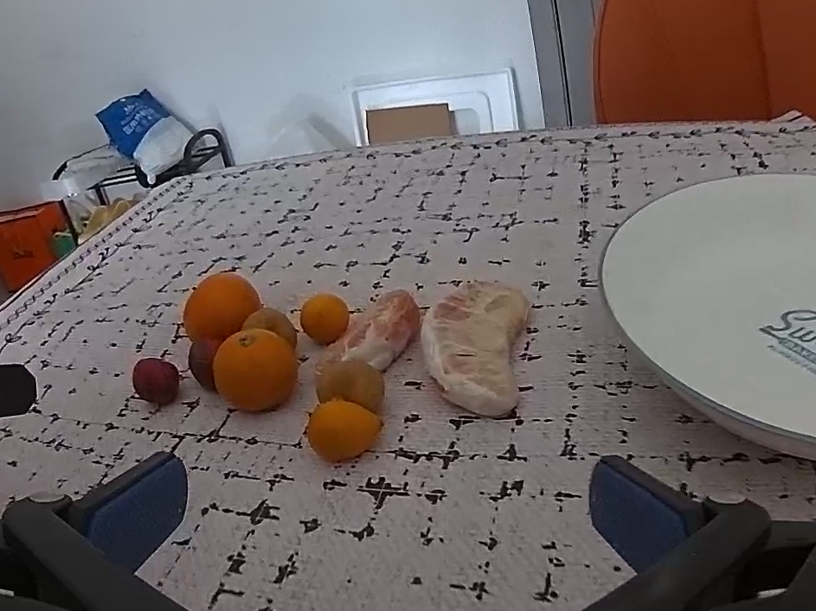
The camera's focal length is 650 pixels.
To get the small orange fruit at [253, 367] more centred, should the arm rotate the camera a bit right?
No.

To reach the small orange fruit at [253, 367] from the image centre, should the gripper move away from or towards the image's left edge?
Towards.

